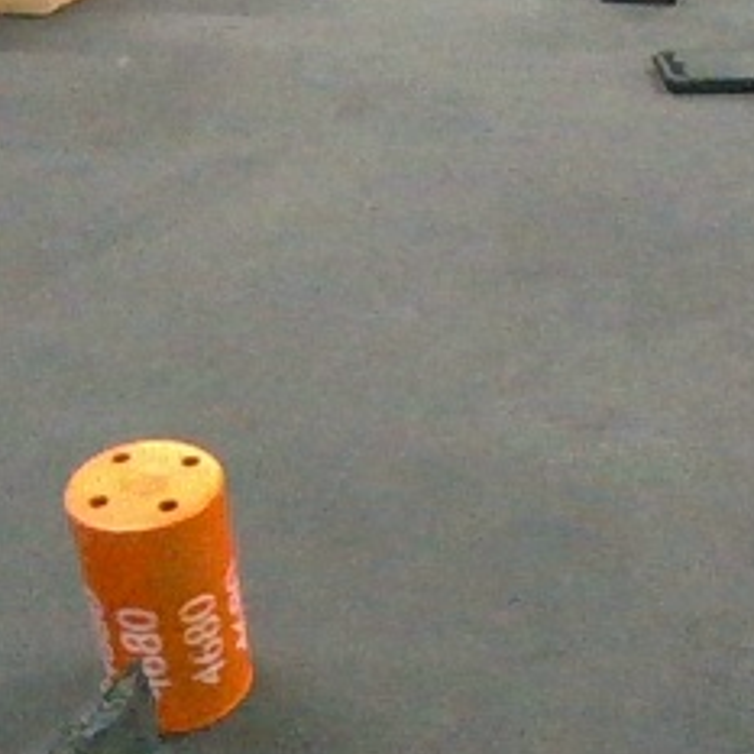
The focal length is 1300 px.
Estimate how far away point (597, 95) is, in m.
1.005
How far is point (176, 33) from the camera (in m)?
1.129
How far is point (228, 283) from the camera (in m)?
0.696
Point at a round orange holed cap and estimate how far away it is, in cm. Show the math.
Pixel: (144, 503)
Edge pixels: (137, 441), (179, 729)
Span in pixels = sqrt((179 - 137)^2 + (729 - 441)^2) = 291 px
Real span ≈ 9.0 cm
Distance from the camera = focal length * real span / span in pixels = 1300 * 9.0 / 291 = 40.2 cm
